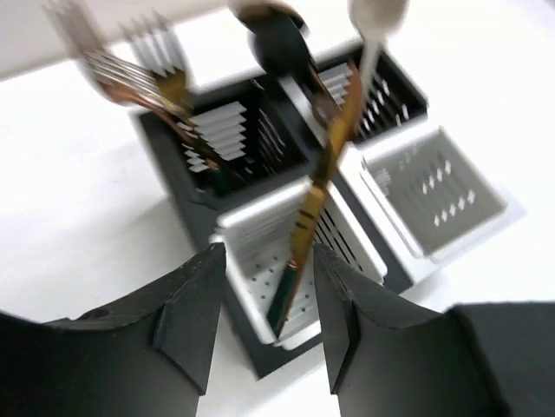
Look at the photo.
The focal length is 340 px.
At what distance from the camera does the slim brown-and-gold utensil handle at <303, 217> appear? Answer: Approximately 22.8 centimetres
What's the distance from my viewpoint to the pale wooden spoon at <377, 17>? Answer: Approximately 26.8 centimetres
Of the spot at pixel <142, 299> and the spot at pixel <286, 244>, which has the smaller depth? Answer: The spot at pixel <142, 299>
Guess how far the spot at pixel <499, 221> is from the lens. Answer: Approximately 22.9 centimetres
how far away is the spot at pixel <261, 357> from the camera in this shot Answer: Approximately 18.1 centimetres
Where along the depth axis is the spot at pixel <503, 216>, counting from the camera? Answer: Approximately 23.1 centimetres
